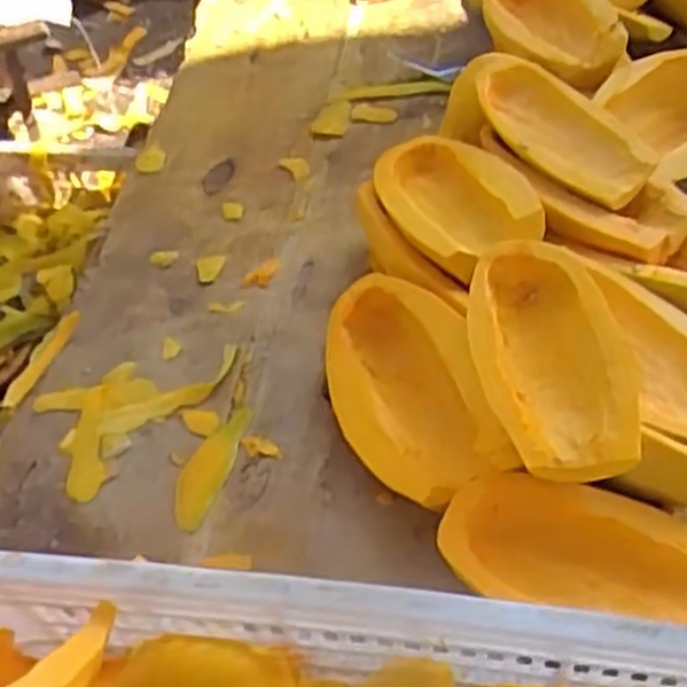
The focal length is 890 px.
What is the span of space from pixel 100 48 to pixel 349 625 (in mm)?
1485

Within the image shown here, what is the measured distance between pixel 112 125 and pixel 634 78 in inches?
40.16

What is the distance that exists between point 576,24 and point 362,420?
513 mm

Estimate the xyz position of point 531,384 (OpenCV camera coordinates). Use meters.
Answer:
(0.143, 0.031, 0.667)

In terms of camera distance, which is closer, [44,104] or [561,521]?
[561,521]

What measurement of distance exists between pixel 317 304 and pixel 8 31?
764 mm

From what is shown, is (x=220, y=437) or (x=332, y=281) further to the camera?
(x=332, y=281)

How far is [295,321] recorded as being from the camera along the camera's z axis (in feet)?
2.88

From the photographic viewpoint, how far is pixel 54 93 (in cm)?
162.7

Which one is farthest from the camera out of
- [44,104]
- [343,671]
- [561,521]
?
[44,104]

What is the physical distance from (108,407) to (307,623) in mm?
382

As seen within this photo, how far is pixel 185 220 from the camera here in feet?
3.20

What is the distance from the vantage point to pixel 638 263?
742mm

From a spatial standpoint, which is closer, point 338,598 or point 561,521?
point 338,598

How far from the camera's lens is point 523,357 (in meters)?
0.68

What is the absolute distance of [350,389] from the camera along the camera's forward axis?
0.78 meters

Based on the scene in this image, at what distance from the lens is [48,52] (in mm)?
1671

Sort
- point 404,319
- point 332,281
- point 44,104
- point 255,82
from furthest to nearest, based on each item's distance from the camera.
point 44,104 > point 255,82 > point 332,281 > point 404,319

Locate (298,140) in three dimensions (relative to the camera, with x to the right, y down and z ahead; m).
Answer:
(-0.050, -0.232, 1.014)

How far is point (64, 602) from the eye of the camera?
0.55 meters

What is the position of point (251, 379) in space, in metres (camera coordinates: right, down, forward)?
(-0.083, 0.032, 0.835)

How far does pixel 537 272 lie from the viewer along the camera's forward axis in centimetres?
68.6

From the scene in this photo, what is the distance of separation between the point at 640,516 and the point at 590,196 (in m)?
0.29
